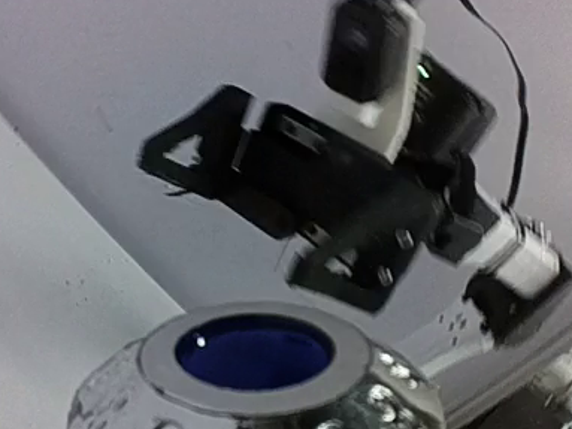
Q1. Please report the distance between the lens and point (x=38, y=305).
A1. around 52.7 centimeters

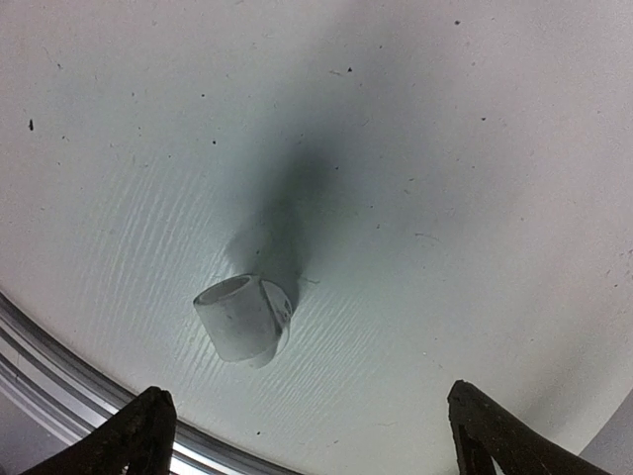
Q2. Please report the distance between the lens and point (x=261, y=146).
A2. around 18.1 centimeters

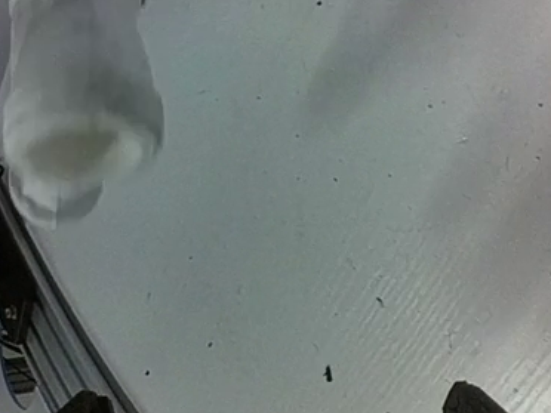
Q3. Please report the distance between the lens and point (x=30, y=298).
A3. around 41.7 centimeters

